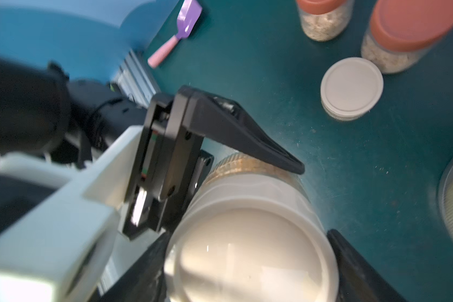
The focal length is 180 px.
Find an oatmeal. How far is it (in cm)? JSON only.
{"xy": [267, 169], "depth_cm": 10.9}
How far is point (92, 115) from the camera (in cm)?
13.2
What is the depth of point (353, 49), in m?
0.326
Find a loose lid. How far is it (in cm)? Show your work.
Location: (352, 87)
Endpoints: (333, 64), (367, 111)
Apparent size = √((367 - 333)² + (111 - 64)²) = 58 px
Physical size ≈ 8.1 cm
Distance from the camera = focal length · physical size / apparent size = 180 · 8.1 / 58 = 25.1 cm
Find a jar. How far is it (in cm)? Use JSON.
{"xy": [236, 165], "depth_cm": 11.1}
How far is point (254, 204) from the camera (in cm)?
7.6
